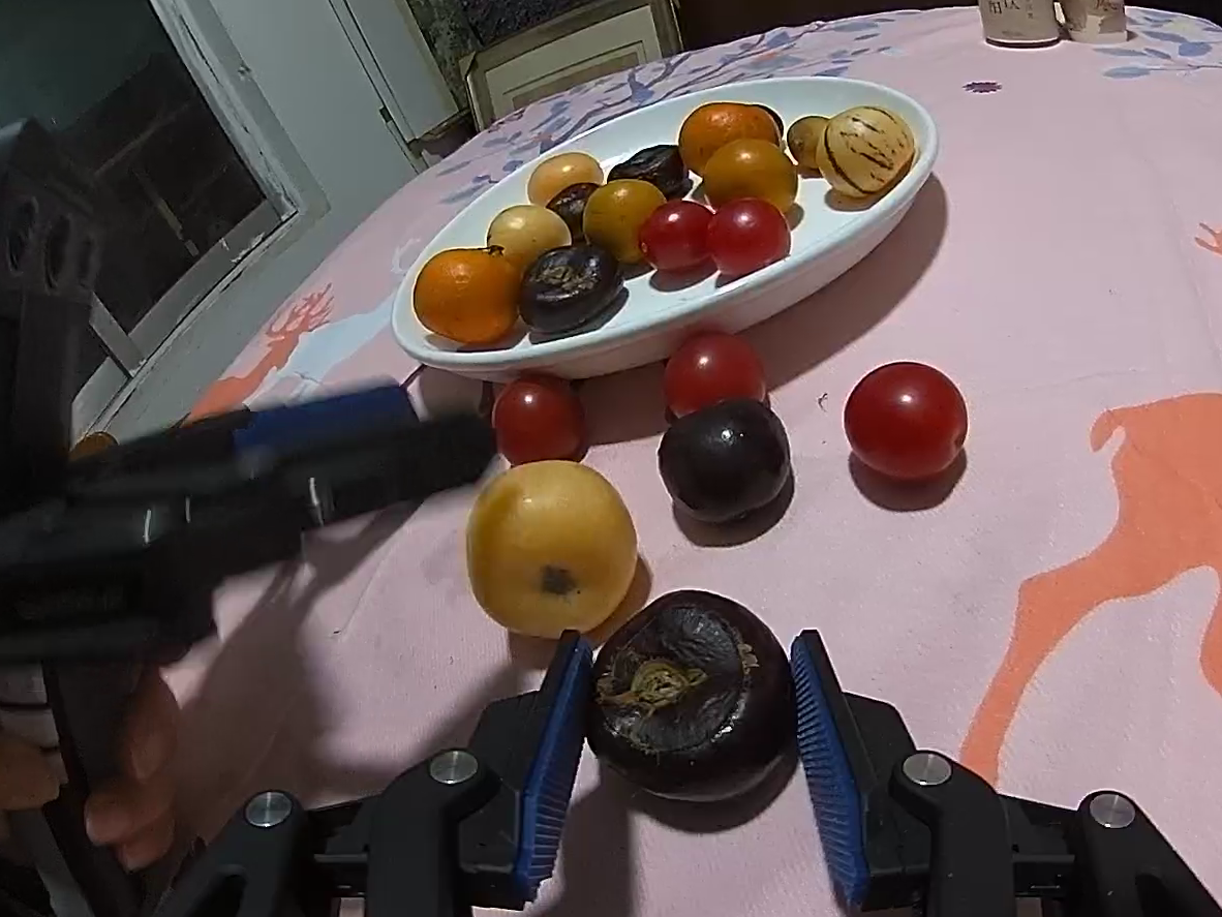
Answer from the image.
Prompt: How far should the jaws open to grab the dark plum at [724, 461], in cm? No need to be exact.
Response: The real-world width of the dark plum at [724, 461] is close to 3 centimetres.

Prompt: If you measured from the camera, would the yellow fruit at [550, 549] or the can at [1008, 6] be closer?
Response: Between the yellow fruit at [550, 549] and the can at [1008, 6], the one that comes first in depth is the yellow fruit.

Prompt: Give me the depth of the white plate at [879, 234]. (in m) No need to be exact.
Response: The distance from the camera to the white plate at [879, 234] is 0.19 metres.

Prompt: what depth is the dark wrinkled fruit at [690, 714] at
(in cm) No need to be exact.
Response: Measured from the camera, the dark wrinkled fruit at [690, 714] is 10 centimetres away.

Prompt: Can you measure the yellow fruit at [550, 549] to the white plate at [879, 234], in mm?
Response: The distance from the yellow fruit at [550, 549] to the white plate at [879, 234] is 144 millimetres.

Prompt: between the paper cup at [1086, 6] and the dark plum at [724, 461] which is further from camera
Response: When the paper cup at [1086, 6] and the dark plum at [724, 461] are compared by camera distance, the farther is the paper cup.

